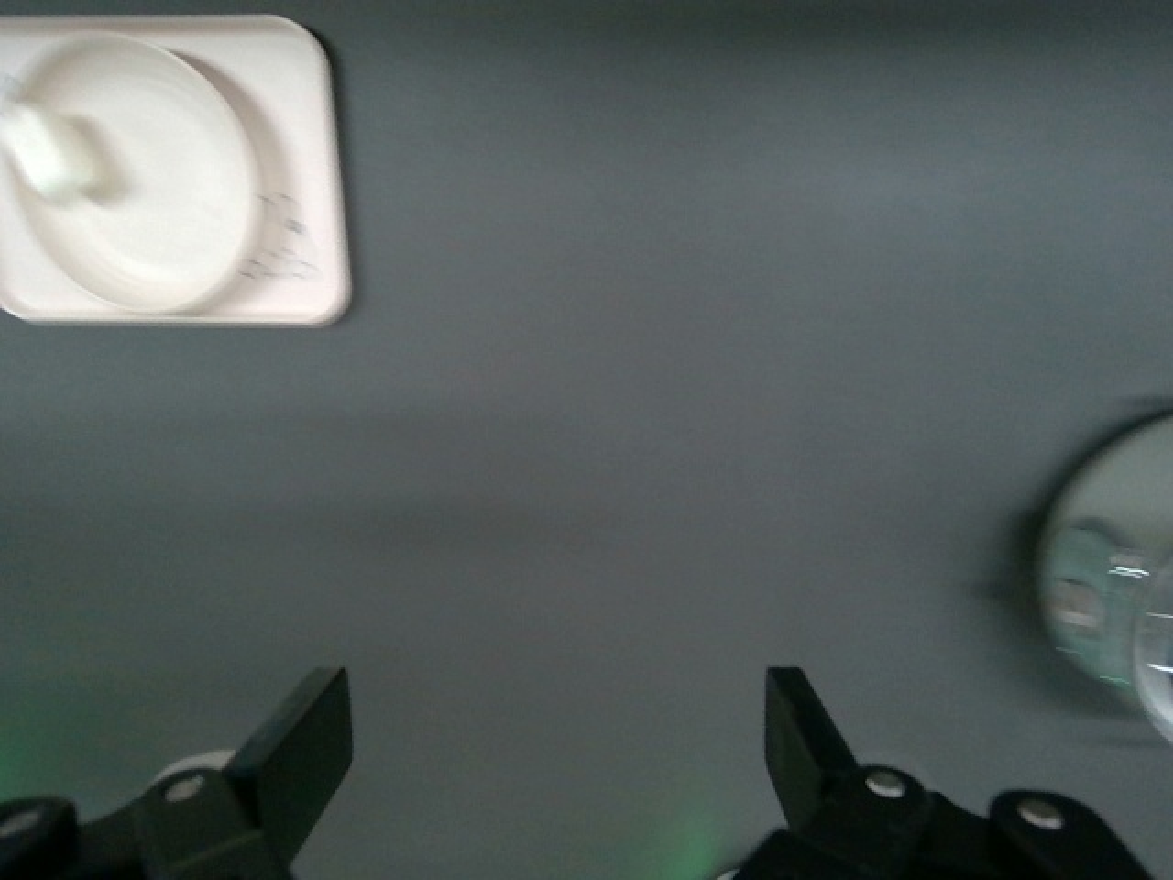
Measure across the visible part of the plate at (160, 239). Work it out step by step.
Real size ≈ 20.0 cm
Edges: (137, 39), (137, 310)
Size in the image = 310 - 39 = 271 px
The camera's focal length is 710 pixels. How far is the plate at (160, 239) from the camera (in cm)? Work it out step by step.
Depth = focal length * real size / size in the image = 710 * 20.0 / 271 = 52.4 cm
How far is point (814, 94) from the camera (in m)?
0.497
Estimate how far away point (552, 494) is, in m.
0.601
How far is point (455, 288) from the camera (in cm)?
55.6
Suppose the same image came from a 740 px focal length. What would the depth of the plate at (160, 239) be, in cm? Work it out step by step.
Depth = focal length * real size / size in the image = 740 * 20.0 / 271 = 54.6 cm
